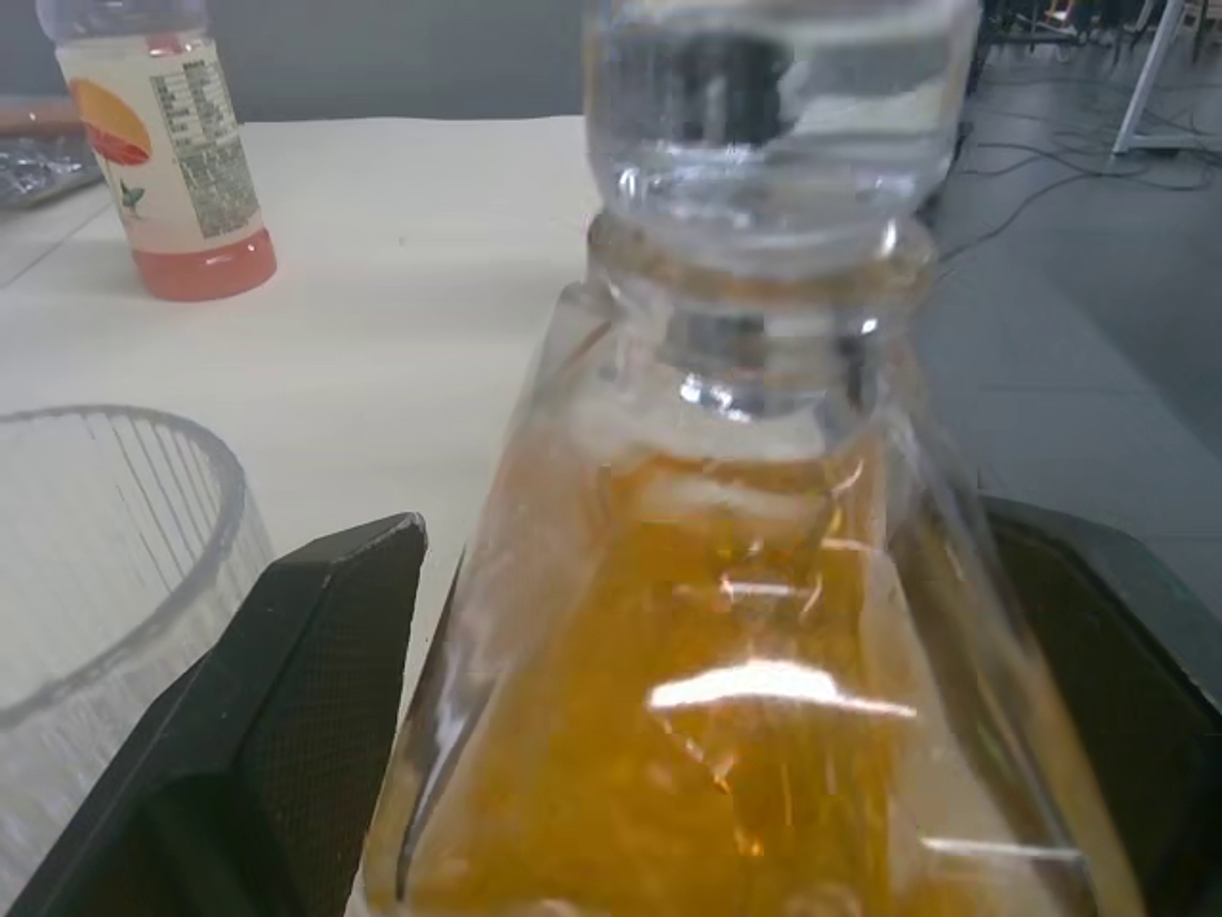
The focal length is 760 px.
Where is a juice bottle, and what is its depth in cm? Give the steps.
Location: (138, 58)
Endpoints: (97, 158), (233, 120)
Apparent size = sqrt((233 - 97)**2 + (158 - 120)**2) = 141 px
Real size ~ 5.9 cm
Depth = focal length * real size / apparent size = 760 * 5.9 / 141 = 31.8 cm
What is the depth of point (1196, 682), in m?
0.058
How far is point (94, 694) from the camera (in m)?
0.086
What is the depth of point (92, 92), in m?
0.310
